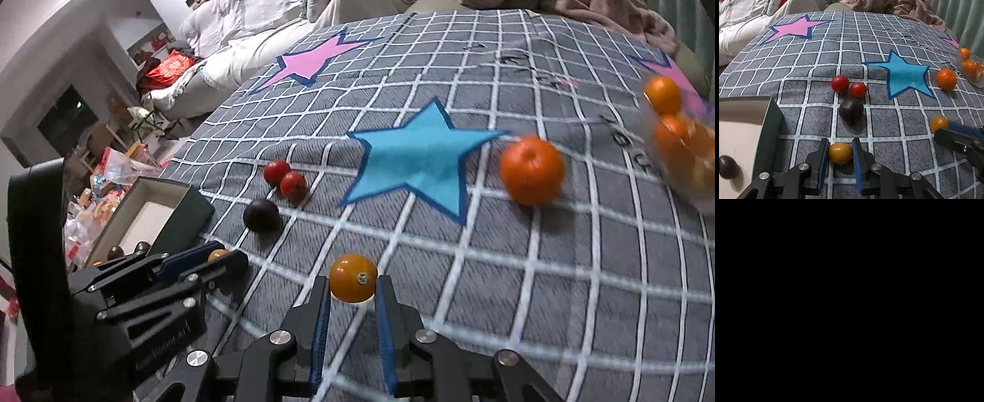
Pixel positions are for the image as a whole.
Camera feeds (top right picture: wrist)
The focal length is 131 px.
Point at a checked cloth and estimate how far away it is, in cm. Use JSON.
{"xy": [881, 111], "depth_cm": 15.2}
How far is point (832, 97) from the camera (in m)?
0.165
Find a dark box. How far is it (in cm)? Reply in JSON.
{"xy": [771, 120], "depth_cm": 12.2}
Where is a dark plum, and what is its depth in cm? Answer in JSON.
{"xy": [851, 110], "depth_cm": 13.4}
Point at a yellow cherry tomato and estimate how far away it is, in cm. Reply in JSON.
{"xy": [840, 153], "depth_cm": 10.8}
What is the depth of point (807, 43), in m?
0.250
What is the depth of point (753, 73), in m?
0.201
